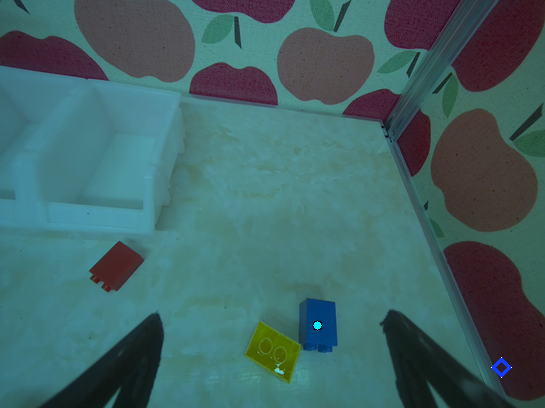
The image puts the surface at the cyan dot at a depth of 9.4in.
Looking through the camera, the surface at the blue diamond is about 12.1in away.
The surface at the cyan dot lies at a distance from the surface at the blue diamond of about 11.0in.
